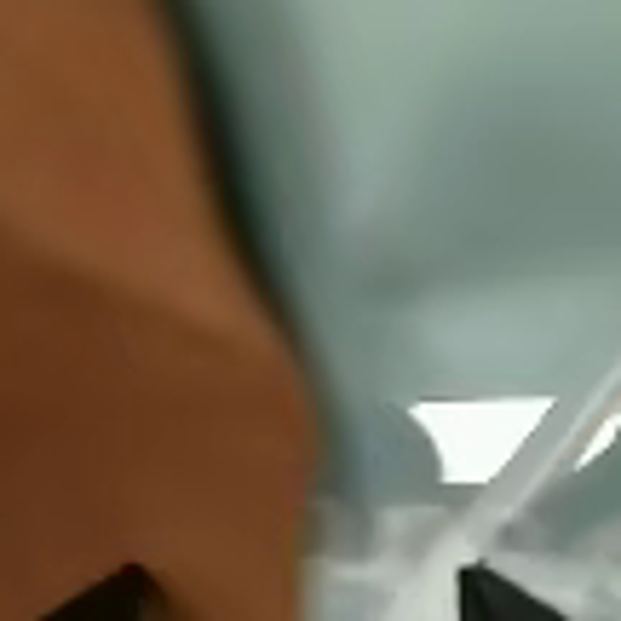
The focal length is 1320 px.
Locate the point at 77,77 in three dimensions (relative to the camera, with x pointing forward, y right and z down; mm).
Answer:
(160, -28, -28)

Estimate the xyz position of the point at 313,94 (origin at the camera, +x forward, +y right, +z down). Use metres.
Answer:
(0.149, 0.000, -0.024)

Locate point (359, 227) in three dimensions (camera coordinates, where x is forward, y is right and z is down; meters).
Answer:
(0.156, 0.006, -0.010)

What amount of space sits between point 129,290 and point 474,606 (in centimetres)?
6.4

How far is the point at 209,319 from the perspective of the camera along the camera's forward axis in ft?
0.567

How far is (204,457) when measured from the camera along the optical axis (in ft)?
0.613

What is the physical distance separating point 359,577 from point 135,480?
1.44 inches

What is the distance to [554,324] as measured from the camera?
0.484 feet

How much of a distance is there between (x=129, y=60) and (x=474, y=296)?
0.161 ft

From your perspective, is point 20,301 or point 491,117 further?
point 20,301

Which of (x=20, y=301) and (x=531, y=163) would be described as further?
(x=20, y=301)

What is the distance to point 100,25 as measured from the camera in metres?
0.155

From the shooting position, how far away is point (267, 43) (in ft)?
0.488

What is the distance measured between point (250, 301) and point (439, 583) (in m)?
0.050

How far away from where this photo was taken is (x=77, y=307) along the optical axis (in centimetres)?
18.0

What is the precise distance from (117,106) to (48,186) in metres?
0.017

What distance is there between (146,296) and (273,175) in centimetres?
2.7

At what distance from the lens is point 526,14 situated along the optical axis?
0.128 meters

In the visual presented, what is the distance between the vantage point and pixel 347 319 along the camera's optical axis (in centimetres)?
16.6

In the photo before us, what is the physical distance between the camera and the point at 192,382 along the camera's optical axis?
0.180 metres
